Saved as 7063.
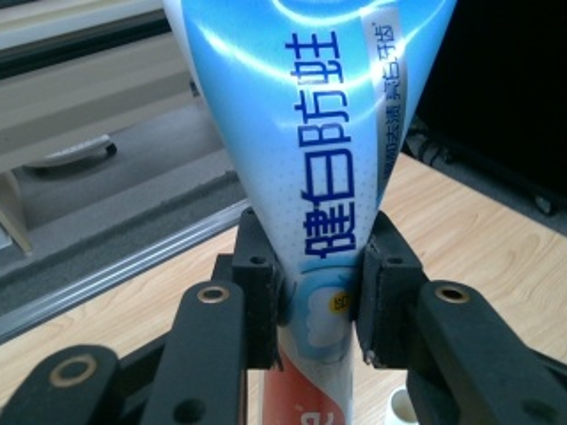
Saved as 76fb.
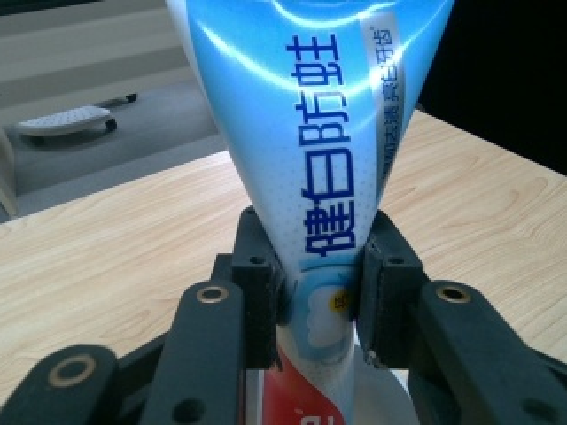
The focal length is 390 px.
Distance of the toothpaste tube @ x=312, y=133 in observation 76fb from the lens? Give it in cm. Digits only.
7.7
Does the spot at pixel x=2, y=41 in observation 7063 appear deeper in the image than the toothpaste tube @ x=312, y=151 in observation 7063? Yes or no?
Yes
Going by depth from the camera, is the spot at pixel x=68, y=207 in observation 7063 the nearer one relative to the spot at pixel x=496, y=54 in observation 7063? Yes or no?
No
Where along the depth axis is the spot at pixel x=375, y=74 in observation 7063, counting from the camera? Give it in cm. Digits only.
7.7
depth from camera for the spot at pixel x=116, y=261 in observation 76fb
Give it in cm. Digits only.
32.6
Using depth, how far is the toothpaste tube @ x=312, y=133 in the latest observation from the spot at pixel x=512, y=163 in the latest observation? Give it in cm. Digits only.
41.2
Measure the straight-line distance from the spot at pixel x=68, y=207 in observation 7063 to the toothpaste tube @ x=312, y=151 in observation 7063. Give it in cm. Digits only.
181.3
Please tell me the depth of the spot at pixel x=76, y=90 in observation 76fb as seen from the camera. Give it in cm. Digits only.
130.0
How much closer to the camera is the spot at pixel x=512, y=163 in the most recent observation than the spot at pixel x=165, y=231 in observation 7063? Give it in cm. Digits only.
106.1
